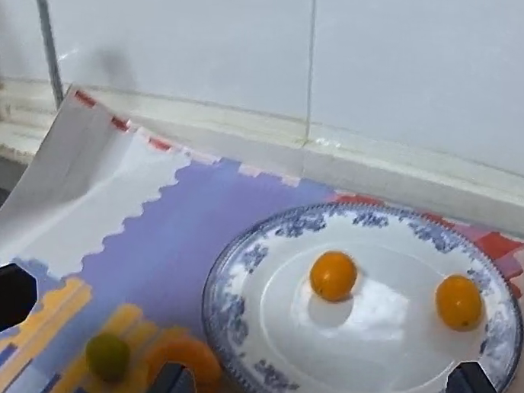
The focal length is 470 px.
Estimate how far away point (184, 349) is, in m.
0.247
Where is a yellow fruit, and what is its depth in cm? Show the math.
Location: (333, 276)
Opposite edges: (322, 298), (344, 253)
Span in pixels = √((344 − 322)² + (298 − 253)²) = 50 px
Physical span ≈ 3.4 cm
Distance = focal length × physical span ÷ span in pixels = 470 × 3.4 ÷ 50 = 32.0 cm
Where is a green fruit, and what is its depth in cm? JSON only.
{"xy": [108, 356], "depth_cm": 25.7}
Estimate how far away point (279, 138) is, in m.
0.427
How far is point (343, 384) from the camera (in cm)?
27.2
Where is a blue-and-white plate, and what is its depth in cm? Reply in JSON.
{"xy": [362, 365], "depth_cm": 28.4}
